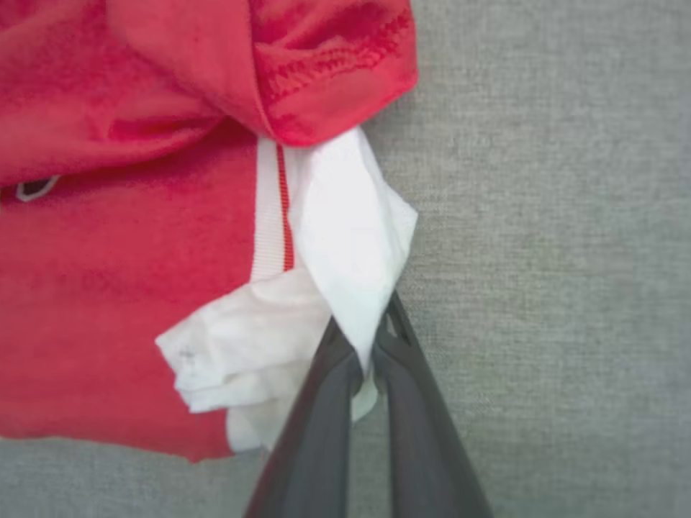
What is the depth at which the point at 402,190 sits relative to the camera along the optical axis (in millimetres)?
109

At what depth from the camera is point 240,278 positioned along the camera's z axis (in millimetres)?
121

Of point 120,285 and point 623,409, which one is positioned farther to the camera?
point 120,285

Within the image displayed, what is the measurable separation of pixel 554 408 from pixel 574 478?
0.071ft

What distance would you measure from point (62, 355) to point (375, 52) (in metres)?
0.147

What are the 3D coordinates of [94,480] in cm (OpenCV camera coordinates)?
(-9.0, 7.9, 12.5)

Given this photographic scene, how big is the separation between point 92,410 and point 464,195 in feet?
0.473

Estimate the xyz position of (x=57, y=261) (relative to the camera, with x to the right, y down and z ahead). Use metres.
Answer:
(-0.105, 0.001, 0.129)

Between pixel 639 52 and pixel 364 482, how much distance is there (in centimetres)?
15.8

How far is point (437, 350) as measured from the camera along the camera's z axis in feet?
0.348

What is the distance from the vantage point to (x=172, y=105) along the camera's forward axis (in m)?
0.111

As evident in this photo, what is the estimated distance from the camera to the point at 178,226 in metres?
0.125

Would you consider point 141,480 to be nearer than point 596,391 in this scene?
No

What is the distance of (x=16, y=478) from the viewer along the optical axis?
0.130m

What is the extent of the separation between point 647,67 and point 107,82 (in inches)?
6.76

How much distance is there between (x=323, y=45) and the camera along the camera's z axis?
100 millimetres

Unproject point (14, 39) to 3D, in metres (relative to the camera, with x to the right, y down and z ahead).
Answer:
(-0.108, -0.072, 0.111)

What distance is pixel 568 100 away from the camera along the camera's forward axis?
104mm

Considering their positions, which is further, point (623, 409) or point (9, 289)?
point (9, 289)

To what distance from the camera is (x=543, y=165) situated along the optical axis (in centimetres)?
10.3

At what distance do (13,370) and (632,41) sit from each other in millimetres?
238
